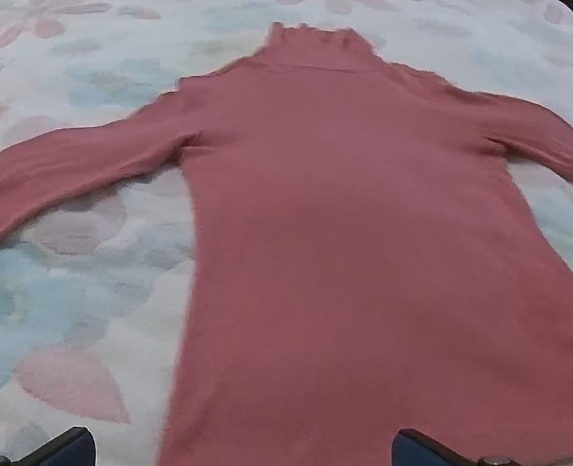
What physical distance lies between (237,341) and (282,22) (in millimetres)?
629

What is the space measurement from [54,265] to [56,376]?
0.123m

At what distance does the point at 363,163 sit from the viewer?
511 mm

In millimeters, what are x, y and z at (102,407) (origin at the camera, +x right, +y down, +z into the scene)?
(-128, 120, 311)

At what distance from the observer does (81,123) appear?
0.571 m

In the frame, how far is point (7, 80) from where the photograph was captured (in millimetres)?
669

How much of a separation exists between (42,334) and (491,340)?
1.204 ft

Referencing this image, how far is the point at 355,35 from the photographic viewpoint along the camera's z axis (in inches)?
29.11

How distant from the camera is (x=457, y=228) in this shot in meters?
0.457

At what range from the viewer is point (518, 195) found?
521 mm

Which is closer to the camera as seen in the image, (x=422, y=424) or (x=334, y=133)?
(x=422, y=424)

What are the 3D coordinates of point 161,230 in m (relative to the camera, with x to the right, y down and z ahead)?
(-0.116, -0.004, 0.448)

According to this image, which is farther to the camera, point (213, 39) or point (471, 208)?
point (213, 39)

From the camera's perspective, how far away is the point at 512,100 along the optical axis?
0.651 m

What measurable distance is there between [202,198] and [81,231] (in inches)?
4.76

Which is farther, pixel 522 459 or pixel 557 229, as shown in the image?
pixel 557 229

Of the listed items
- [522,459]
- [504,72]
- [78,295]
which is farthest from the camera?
[504,72]

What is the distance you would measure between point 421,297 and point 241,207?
182 millimetres

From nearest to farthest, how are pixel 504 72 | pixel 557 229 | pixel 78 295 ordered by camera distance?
pixel 78 295
pixel 557 229
pixel 504 72

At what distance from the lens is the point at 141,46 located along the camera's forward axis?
732 mm

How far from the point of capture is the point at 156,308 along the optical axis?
1.265ft

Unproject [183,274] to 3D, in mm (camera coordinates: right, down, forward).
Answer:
(-87, 34, 412)

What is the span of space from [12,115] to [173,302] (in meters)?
0.411
